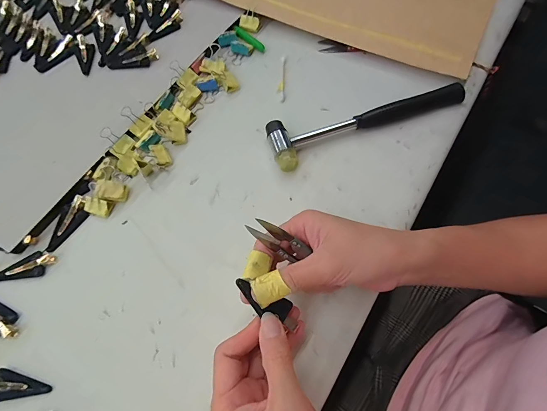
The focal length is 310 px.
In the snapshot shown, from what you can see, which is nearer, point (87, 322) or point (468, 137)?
point (87, 322)

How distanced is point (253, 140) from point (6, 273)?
28.2 centimetres

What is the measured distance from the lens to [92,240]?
1.135 ft

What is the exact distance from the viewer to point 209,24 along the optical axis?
1.447 ft

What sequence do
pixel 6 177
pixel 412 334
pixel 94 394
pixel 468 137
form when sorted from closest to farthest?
pixel 94 394, pixel 6 177, pixel 412 334, pixel 468 137

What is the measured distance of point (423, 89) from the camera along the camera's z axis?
37.1 cm

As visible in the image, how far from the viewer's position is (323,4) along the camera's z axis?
0.54m

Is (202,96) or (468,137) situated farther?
(468,137)

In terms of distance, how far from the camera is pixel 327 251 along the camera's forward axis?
230 mm

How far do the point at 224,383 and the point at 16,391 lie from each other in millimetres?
201

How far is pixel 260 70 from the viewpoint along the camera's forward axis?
0.42 m

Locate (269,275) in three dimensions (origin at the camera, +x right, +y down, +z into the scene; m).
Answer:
(-0.002, 0.052, 0.235)

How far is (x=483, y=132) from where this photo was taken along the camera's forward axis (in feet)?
4.44

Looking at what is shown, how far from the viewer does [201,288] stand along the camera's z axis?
31.4cm

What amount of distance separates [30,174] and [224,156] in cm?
20.8

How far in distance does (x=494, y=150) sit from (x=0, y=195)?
1672 millimetres

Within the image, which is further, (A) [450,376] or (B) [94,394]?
(A) [450,376]

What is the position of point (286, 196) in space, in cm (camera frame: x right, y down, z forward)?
(1.6, -0.9, 34.0)

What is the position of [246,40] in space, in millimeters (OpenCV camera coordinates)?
(-34, -225, 433)

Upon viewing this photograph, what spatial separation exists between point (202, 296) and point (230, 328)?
0.04 metres

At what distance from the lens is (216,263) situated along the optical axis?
1.061 ft

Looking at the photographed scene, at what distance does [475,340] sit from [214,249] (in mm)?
315

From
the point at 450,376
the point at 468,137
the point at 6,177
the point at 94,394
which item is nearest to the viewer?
the point at 94,394
